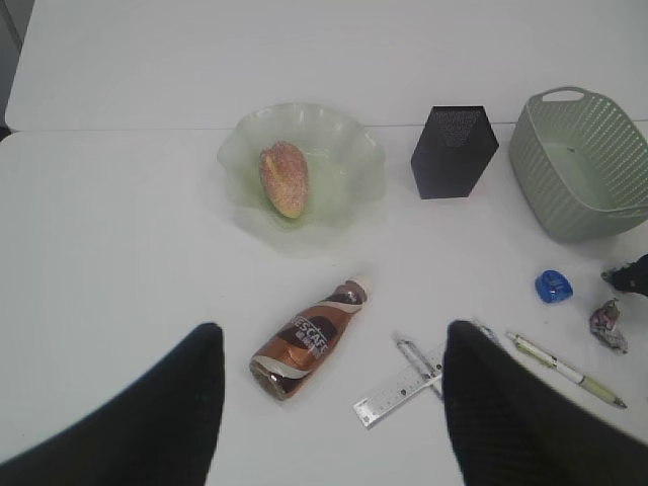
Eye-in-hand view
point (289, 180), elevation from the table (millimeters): 56
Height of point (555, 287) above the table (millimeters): 19
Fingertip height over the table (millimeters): 434
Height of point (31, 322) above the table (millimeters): 0
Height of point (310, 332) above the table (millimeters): 57
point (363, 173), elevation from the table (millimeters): 27
